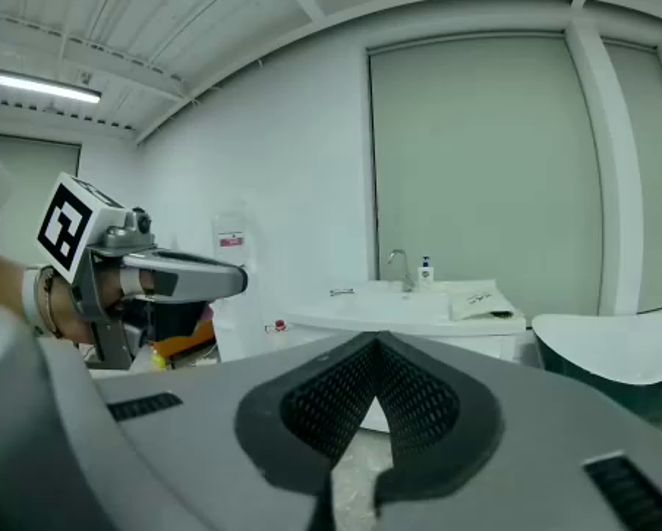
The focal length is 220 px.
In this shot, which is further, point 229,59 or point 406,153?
point 229,59

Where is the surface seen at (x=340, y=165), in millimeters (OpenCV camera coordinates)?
(46, -658, 1365)

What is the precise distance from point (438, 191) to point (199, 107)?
110.07 inches

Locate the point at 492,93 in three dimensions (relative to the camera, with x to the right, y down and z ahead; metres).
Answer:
(1.025, -1.115, 0.914)

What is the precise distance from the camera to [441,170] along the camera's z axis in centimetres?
120.2

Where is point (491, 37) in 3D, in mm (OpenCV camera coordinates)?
(1072, -1612, 781)

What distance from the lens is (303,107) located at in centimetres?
143.0

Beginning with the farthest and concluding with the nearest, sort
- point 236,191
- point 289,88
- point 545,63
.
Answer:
point 236,191 → point 289,88 → point 545,63

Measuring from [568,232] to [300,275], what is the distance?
1873 mm

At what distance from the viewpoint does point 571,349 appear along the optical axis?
0.761 metres

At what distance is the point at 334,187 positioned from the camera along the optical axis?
141.3cm

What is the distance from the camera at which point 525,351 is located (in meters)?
0.993

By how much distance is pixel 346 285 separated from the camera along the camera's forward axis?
1.487 m

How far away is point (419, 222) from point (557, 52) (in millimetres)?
1706

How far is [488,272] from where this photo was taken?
1.185m

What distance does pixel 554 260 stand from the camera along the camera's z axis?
0.961 meters

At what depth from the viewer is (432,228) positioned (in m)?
1.304

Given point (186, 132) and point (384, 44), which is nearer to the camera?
point (384, 44)

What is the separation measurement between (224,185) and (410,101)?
177.2 cm

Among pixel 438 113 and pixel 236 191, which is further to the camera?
pixel 236 191

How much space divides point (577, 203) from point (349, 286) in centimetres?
161.4

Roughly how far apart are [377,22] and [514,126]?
1.288 metres

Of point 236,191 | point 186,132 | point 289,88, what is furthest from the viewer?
point 186,132
